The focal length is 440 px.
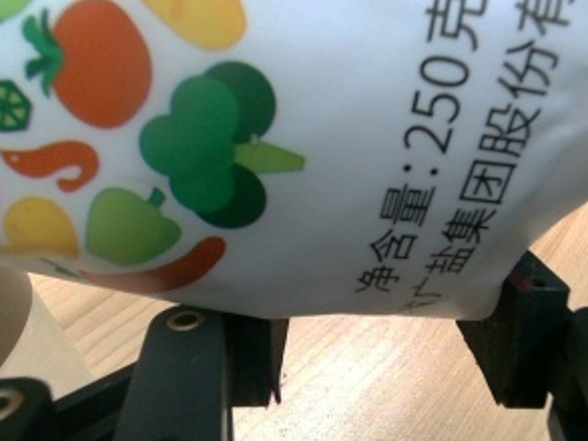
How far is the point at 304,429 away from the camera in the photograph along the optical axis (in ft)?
0.512

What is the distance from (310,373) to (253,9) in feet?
0.509

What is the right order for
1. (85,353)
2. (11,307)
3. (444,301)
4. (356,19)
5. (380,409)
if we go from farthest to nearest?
1. (85,353)
2. (380,409)
3. (11,307)
4. (444,301)
5. (356,19)

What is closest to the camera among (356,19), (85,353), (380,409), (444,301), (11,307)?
(356,19)

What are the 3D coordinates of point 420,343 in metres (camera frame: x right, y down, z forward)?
(0.054, 0.052, 0.180)

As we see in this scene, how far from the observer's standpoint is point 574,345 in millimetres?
64

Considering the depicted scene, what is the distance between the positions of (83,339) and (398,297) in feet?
0.605

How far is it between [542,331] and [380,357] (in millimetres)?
113

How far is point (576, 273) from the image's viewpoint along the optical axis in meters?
0.200

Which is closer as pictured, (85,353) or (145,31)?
(145,31)

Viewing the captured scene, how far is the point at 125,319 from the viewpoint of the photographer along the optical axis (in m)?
0.211

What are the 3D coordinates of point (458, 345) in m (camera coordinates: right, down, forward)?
(0.069, 0.052, 0.176)

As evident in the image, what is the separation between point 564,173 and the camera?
48 mm

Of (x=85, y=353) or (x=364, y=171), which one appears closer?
(x=364, y=171)

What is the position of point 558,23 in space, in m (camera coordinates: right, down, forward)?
(0.026, -0.020, 0.041)

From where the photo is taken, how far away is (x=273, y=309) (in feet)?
0.215

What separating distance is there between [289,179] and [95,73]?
0.022m

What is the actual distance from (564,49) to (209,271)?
0.159 ft

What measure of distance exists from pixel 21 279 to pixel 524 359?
0.114m

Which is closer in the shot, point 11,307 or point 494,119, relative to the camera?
point 494,119

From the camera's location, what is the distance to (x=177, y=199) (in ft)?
0.169

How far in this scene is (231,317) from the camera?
0.234 feet

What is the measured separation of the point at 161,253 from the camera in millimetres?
57
